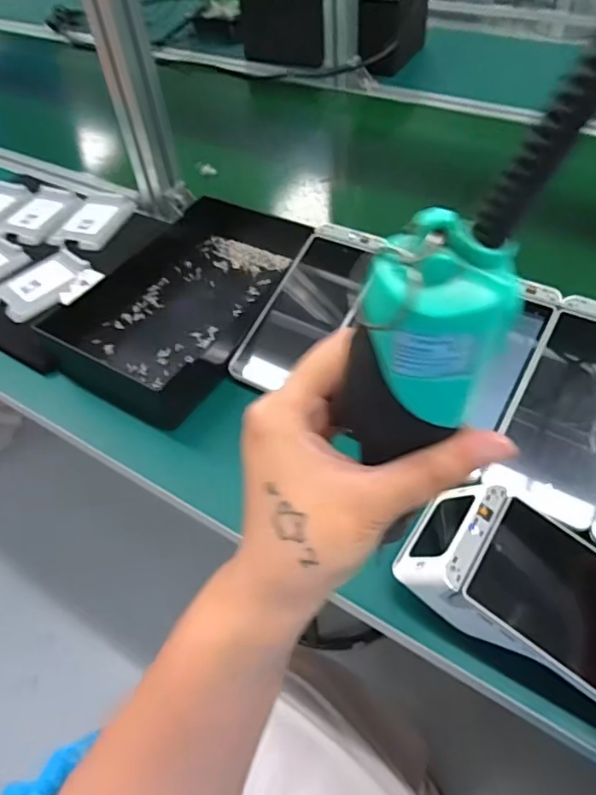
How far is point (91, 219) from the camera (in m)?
0.701
